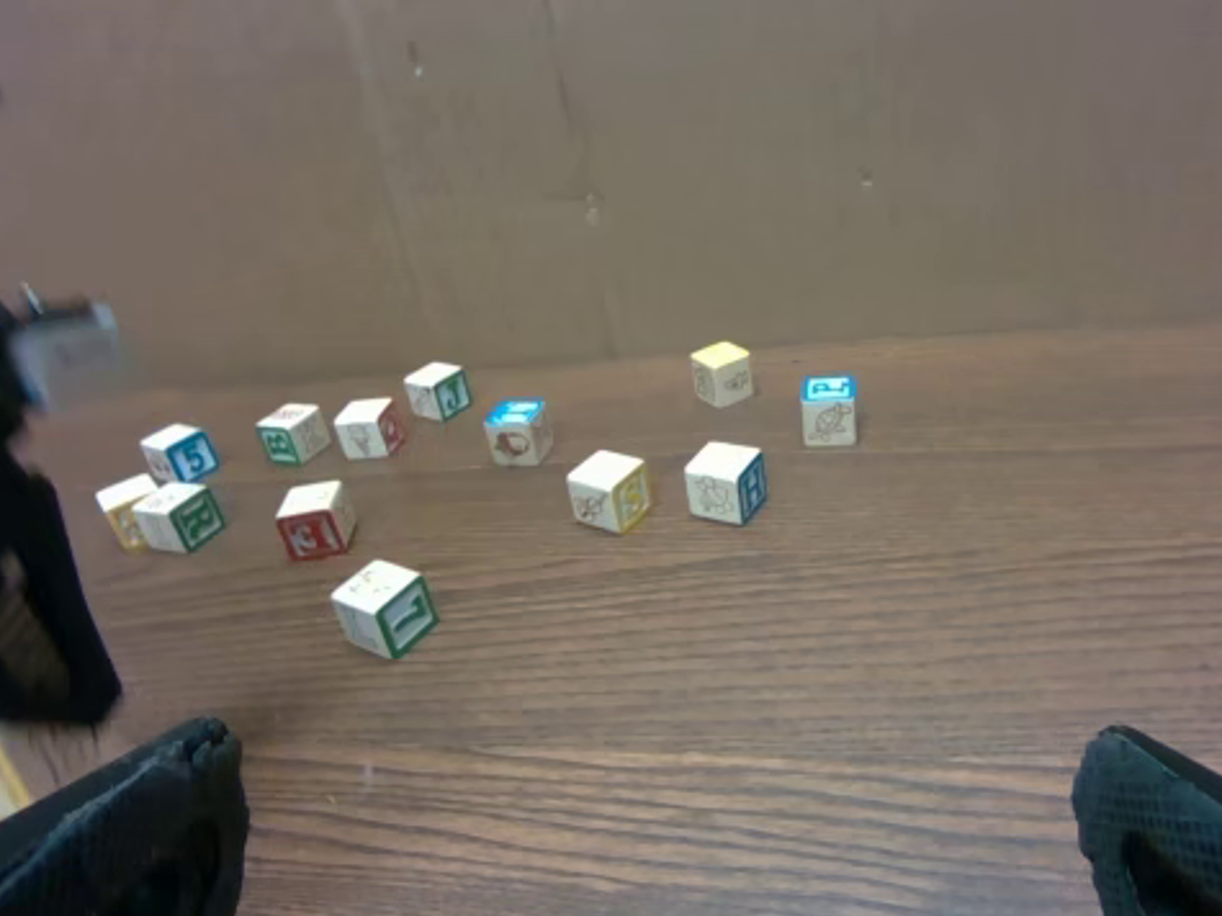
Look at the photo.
Wider than 10 cm? I mean the pale hammer-printed wooden cube at (382, 603). Reply YES or NO. Answer: NO.
If I'm looking through this camera, how far away is the pale hammer-printed wooden cube at (382, 603)? (in cm) No need to be exact. Answer: About 36 cm.
